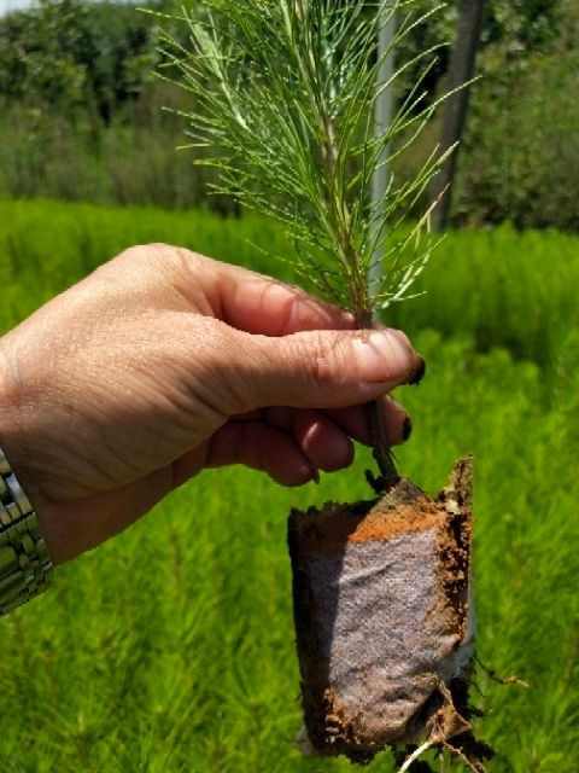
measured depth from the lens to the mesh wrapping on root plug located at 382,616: 44.4 cm.
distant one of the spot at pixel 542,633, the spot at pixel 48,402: The spot at pixel 542,633.
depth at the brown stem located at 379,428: 48.2 cm.
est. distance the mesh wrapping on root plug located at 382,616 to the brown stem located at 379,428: 7.1 cm.
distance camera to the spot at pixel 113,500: 58.0 cm.
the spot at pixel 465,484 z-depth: 45.5 cm.
